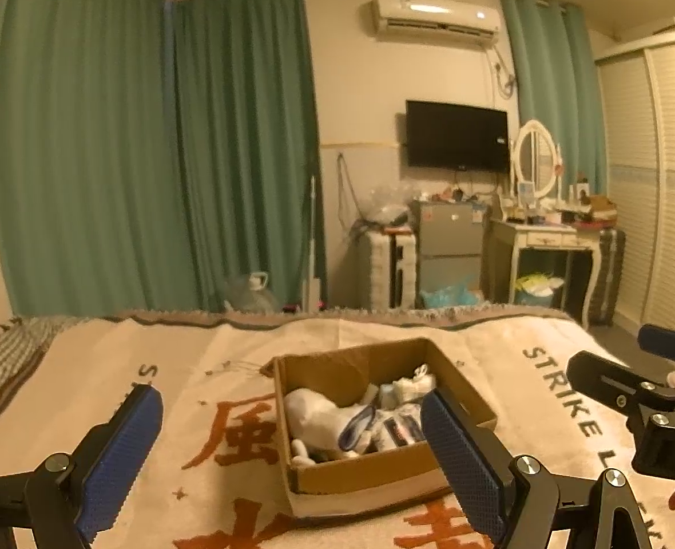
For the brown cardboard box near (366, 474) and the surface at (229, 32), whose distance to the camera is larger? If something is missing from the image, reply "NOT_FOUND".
The surface at (229, 32)
